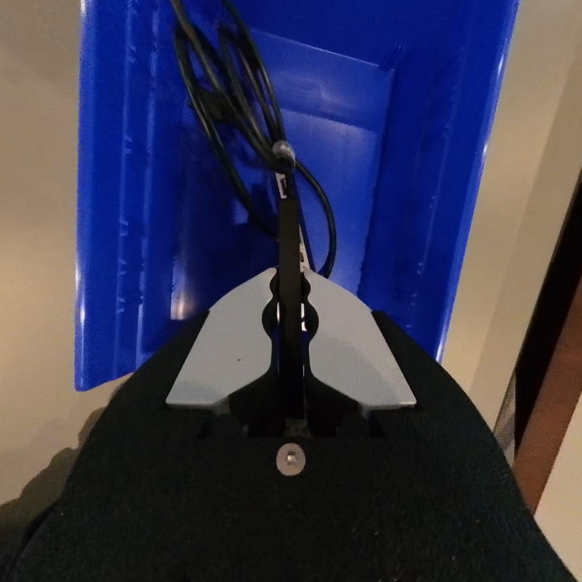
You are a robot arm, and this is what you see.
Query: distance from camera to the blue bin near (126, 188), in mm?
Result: The camera is 143 mm from the blue bin near (126, 188).
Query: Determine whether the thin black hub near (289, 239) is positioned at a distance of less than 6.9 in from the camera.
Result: yes
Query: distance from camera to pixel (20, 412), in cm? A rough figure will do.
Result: That's 22 cm.
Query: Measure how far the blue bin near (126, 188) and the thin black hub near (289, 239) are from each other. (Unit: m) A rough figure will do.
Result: They're about 0.10 m apart.
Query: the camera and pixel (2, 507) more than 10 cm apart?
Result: yes
